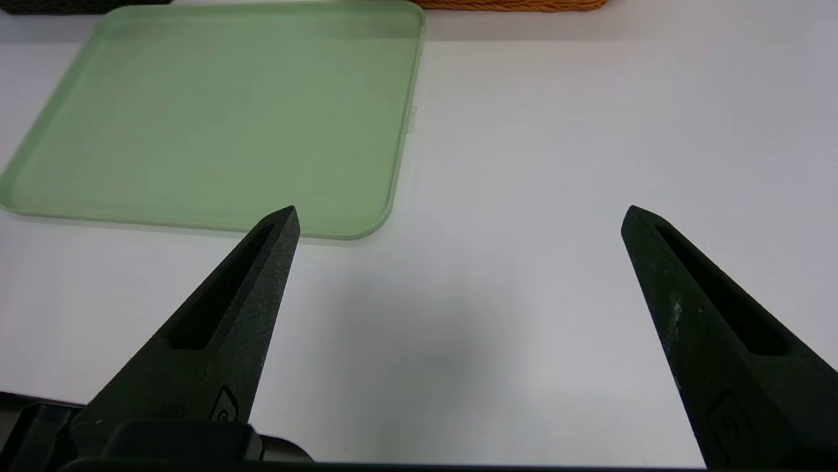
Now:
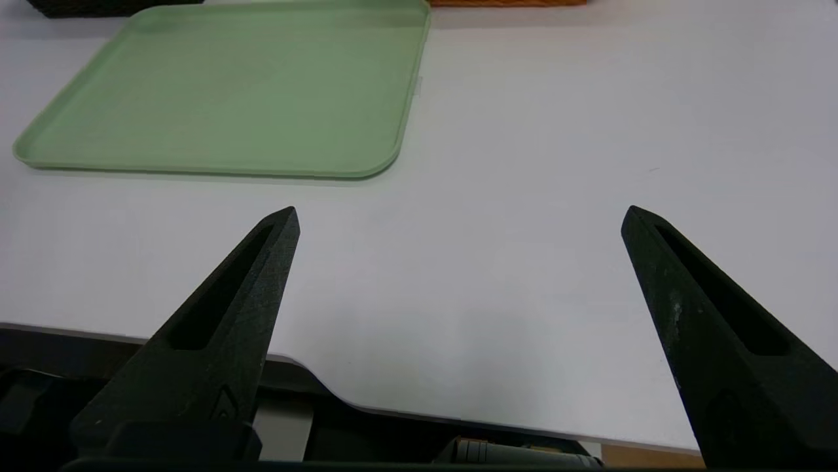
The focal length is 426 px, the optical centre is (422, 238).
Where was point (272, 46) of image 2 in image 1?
[254, 62]
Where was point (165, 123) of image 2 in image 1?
[148, 161]
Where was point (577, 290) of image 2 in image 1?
[570, 379]
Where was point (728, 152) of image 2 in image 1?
[741, 215]
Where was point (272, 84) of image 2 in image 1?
[256, 114]
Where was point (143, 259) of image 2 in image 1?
[139, 326]
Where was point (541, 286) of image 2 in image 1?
[534, 373]
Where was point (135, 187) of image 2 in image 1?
[124, 240]
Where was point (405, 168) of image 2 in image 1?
[399, 225]
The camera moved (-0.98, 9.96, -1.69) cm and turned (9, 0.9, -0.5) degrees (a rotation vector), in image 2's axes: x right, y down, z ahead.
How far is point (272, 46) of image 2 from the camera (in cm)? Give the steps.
Same point in image 1: (254, 62)
Lens distortion: small
With the camera's turn undone = (254, 62) rotated by (-9, -0.9, 0.5) degrees = (256, 134)
Shift in y = 134 - 46 = 88 px
Pixels from centre = 134 - 238 = -104 px
Depth = (focal length * move down - pixels from centre * move ahead) / shift = (426 * 9.96 - (-104) * (-1.69)) / 88 = (4242.96 - 175.76) / 88 = 4067.2 / 88 = 46.2 cm
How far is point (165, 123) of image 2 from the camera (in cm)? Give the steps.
Same point in image 1: (148, 161)
Lens distortion: small
With the camera's turn undone = (148, 161) rotated by (-9, -0.9, 0.5) degrees = (143, 226)
Shift in y = 226 - 123 = 103 px
Pixels from centre = 226 - 238 = -12 px
Depth = (focal length * move down - pixels from centre * move ahead) / shift = (426 * 9.96 - (-12) * (-1.69)) / 103 = (4242.96 - 20.28) / 103 = 4222.68 / 103 = 41.0 cm
